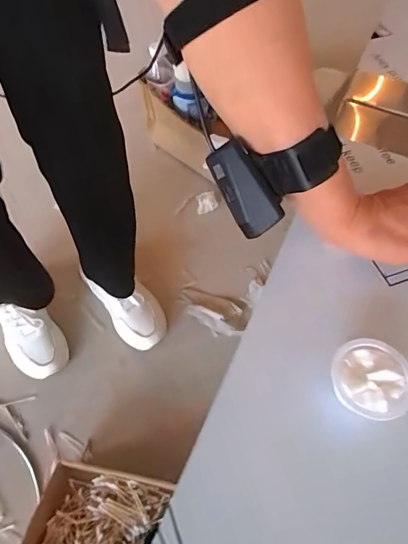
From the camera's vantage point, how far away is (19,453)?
68.5 centimetres

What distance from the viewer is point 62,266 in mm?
828

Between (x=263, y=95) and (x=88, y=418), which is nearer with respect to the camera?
(x=263, y=95)

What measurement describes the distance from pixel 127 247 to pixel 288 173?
0.446 m

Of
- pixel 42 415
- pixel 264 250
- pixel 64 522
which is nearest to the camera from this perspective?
pixel 64 522

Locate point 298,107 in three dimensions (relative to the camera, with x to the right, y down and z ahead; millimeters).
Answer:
(64, -111, 275)

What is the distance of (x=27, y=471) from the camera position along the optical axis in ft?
2.202

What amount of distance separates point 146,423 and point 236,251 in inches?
16.14

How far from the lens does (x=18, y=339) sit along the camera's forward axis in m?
0.729

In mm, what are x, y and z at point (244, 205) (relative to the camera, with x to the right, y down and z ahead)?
(30, -49, 302)

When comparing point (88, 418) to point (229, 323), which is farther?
point (229, 323)

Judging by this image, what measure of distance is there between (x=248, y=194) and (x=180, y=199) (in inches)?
27.02

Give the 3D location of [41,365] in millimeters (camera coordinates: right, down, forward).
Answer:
(-293, 169, 725)

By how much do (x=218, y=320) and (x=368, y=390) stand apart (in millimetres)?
528

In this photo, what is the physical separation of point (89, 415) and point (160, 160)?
606 millimetres

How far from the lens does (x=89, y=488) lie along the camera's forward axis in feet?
2.144

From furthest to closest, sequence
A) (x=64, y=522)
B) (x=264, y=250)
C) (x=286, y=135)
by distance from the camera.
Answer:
(x=264, y=250) → (x=64, y=522) → (x=286, y=135)

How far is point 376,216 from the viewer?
1.027 ft

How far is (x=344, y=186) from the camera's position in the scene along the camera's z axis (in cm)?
31.4

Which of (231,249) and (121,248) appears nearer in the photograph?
(121,248)

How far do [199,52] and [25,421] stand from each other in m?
0.680

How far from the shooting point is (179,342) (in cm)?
79.2

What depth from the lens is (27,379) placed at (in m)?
0.755
